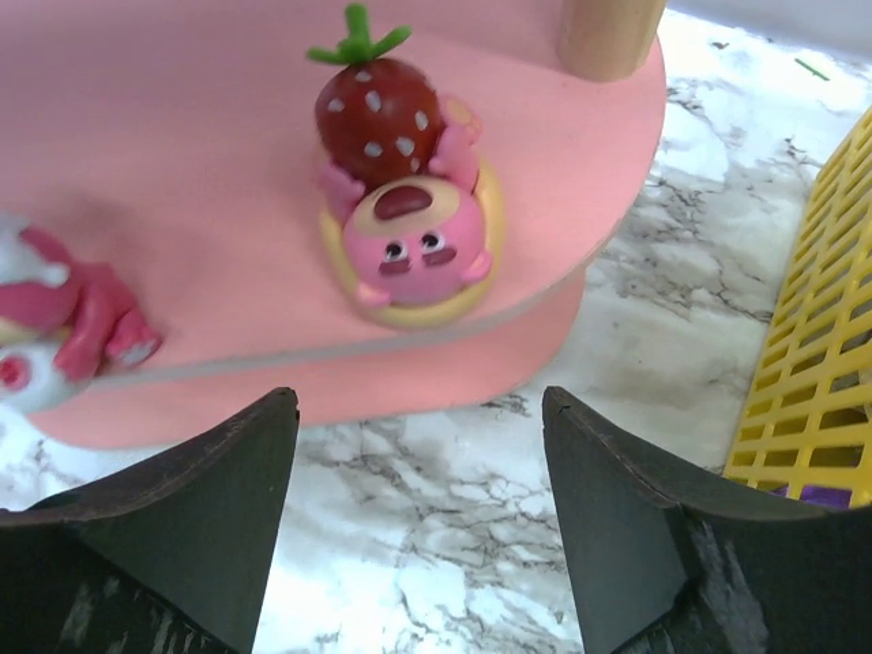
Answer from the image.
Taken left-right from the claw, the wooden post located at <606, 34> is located 57 mm to the right.
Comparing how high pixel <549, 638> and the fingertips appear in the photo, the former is lower.
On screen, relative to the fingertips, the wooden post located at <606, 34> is higher.
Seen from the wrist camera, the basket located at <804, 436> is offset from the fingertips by 155 mm to the right.
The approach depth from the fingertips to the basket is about 23 mm.
